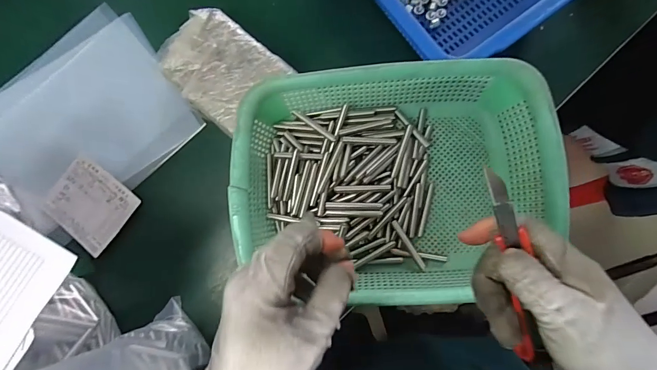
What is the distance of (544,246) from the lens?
200 millimetres

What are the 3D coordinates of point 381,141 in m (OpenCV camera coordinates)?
(0.057, -0.046, 0.372)

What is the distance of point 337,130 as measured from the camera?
369 mm

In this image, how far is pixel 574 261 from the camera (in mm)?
193

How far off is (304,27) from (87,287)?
625mm

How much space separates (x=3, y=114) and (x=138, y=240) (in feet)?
0.807

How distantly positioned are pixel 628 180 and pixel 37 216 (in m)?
1.014

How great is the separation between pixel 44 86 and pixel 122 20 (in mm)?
131

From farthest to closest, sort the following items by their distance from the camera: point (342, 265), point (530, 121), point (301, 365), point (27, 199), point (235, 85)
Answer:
point (27, 199), point (235, 85), point (530, 121), point (342, 265), point (301, 365)

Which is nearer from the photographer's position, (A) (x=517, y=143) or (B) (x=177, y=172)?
(A) (x=517, y=143)

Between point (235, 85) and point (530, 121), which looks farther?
point (235, 85)

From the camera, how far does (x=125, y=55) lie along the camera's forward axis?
1.500 ft

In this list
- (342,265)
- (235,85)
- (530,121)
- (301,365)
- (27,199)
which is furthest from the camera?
(27,199)

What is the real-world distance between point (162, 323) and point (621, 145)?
2.624 ft

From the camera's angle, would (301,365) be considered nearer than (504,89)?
Yes

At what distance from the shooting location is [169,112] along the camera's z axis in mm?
455

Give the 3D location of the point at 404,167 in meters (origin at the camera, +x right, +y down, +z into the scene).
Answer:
(0.082, -0.018, 0.374)

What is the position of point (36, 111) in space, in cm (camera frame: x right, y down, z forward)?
(-37.9, -9.5, 44.9)

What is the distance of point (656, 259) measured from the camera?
795mm

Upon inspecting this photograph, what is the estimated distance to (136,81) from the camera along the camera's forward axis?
0.456 m

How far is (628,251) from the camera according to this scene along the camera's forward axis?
1189 millimetres

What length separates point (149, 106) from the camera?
0.455 meters

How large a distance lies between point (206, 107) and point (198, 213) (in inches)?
5.64
